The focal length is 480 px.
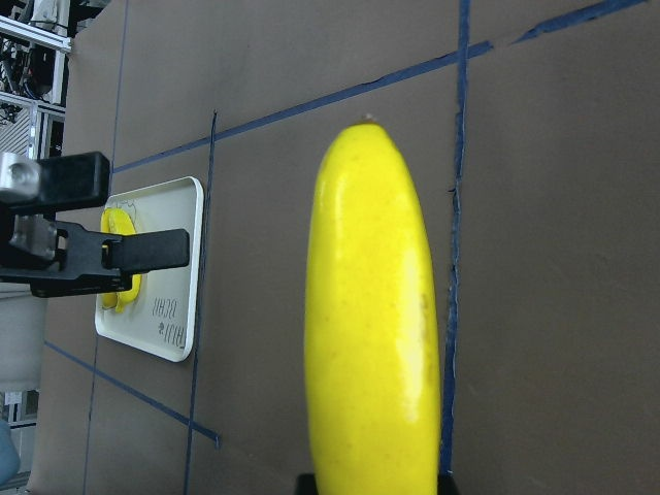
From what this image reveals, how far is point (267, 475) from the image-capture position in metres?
0.53

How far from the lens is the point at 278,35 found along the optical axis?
1.911 feet

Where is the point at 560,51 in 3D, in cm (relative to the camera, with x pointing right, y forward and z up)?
(16.0, 33.3, 13.6)

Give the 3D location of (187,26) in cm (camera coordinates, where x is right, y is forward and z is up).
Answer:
(-23.4, 77.2, 35.6)

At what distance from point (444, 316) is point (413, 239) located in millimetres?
265

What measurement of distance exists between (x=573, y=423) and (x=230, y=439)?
0.41 m

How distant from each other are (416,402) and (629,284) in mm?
236

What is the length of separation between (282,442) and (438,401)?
17.04 inches

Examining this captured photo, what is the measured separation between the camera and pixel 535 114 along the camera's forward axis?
34.2cm

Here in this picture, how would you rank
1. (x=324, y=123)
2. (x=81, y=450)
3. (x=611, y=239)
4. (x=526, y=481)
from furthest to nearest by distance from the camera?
(x=81, y=450) → (x=324, y=123) → (x=526, y=481) → (x=611, y=239)

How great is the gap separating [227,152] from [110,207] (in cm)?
42.7

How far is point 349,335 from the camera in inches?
4.80

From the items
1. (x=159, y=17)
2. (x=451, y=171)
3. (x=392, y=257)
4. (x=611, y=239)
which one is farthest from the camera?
(x=159, y=17)

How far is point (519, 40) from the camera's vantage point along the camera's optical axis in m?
0.36

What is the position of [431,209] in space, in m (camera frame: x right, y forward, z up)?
(0.084, 0.400, 0.030)

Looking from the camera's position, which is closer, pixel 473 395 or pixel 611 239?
pixel 611 239

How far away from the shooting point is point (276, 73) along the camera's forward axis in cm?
57.8

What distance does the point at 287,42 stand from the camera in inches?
22.39

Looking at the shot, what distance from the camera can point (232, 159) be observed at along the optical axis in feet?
2.09

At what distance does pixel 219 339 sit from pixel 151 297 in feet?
0.72

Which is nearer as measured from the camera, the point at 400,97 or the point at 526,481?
the point at 526,481

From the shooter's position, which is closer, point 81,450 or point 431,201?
point 431,201

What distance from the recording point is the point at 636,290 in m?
0.29
